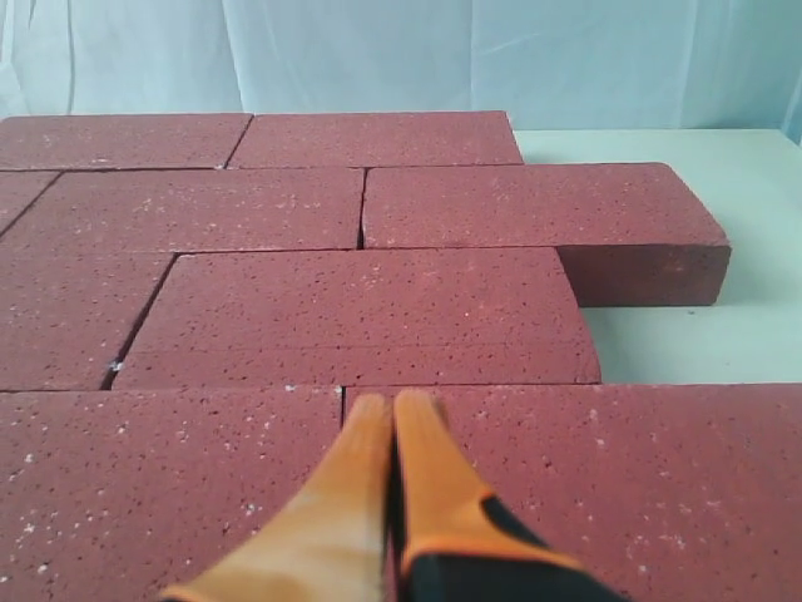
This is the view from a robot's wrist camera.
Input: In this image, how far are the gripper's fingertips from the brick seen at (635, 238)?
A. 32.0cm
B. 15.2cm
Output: A
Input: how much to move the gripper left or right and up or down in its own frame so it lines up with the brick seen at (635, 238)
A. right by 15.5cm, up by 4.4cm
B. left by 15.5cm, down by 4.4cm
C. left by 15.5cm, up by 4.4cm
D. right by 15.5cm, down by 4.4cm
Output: D
